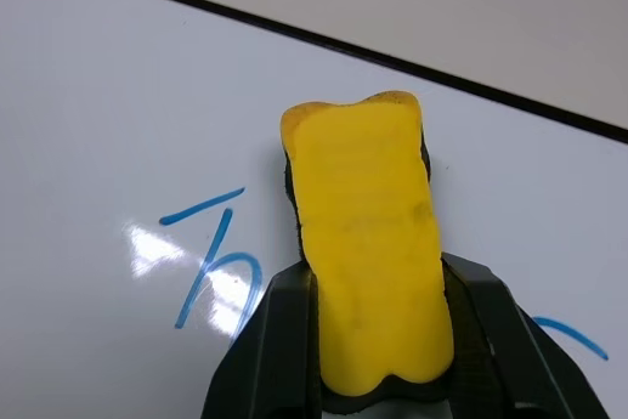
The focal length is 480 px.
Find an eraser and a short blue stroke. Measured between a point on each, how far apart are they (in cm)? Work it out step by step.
Eraser: pixel (366, 261), depth ≈ 9.4 cm
Short blue stroke: pixel (572, 334), depth ≈ 10.6 cm
Difference across the image ≈ 5.0 cm
Depth difference = 10.6 − 9.4 = 1.2 cm
Distance = √(difference across the image² + depth difference²) = √(5.0² + 1.2²) = 5.1 cm
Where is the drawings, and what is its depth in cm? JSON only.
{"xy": [208, 261], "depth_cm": 12.2}
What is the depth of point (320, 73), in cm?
14.2
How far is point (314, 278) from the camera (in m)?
0.093
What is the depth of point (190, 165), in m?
0.134
